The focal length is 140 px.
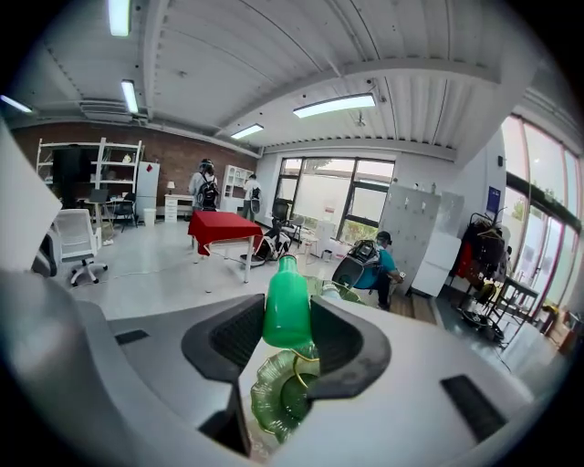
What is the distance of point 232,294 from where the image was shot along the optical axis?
1465 millimetres

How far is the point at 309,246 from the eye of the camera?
10.496 feet

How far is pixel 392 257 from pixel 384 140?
7.898ft

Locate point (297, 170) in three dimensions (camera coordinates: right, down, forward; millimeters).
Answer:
(266, -1981, 4307)

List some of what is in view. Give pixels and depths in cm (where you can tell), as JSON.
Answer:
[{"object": "green dish", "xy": [273, 395]}, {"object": "bottle", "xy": [287, 310], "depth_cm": 8.6}]

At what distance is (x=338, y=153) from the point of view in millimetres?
3156

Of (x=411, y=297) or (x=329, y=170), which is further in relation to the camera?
(x=329, y=170)

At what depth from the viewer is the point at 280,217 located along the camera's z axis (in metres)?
4.090

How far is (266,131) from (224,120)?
1195 mm

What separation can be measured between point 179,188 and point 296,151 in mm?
3790

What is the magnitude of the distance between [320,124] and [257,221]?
383.5 cm

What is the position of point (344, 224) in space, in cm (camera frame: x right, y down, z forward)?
(141.7, -14.7, 338.1)

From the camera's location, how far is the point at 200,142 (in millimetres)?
3459

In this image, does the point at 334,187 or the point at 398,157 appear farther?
the point at 334,187

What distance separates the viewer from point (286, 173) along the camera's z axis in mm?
4605

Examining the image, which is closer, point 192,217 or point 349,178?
point 192,217

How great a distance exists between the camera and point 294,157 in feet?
14.269

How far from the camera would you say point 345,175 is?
10.800 feet
